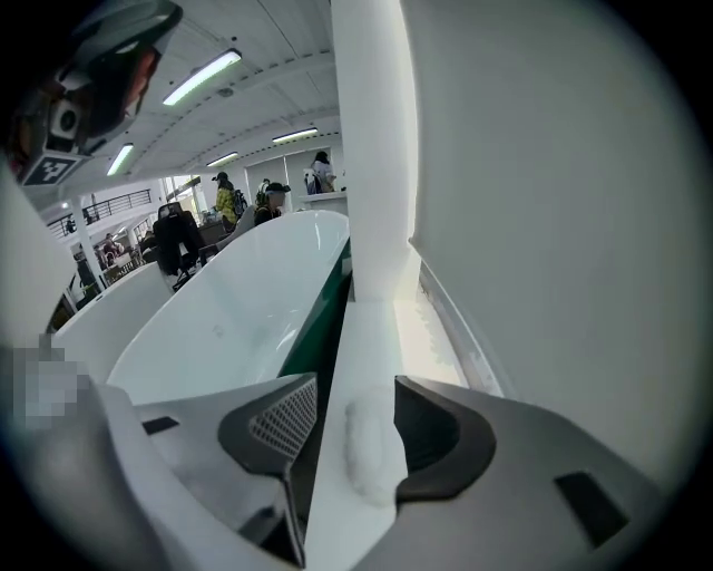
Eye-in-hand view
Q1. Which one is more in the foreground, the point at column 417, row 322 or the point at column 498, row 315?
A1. the point at column 498, row 315

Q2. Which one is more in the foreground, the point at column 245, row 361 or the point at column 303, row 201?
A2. the point at column 245, row 361

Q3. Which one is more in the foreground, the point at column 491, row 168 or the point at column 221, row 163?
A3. the point at column 491, row 168

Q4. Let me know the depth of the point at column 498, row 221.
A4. 13.5 cm

